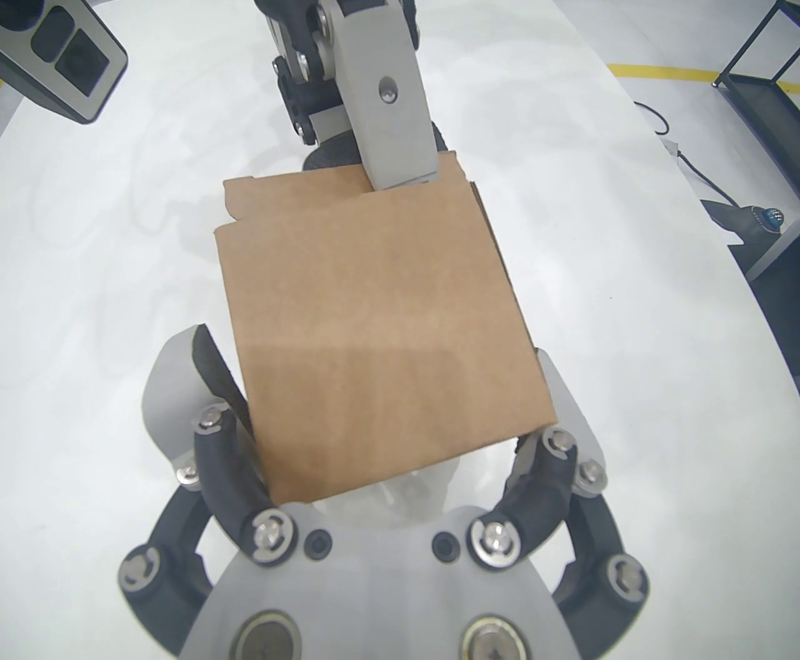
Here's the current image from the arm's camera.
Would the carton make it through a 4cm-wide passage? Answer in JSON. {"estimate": false}
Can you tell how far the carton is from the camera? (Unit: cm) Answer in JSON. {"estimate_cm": 8.4}
